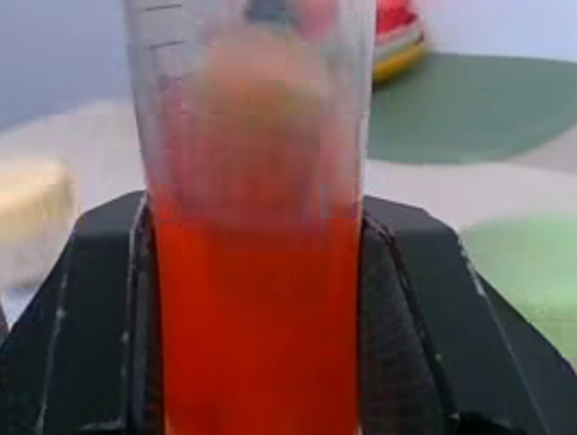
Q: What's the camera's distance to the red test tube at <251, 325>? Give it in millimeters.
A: Approximately 88 millimeters.
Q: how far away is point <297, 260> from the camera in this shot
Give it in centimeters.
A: Approximately 8.7 centimeters.
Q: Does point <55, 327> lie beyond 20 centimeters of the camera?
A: No.
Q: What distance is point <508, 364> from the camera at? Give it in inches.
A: Approximately 2.8 inches.
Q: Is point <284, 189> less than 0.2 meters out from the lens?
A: Yes.
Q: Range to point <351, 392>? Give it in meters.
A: Approximately 0.097 meters.
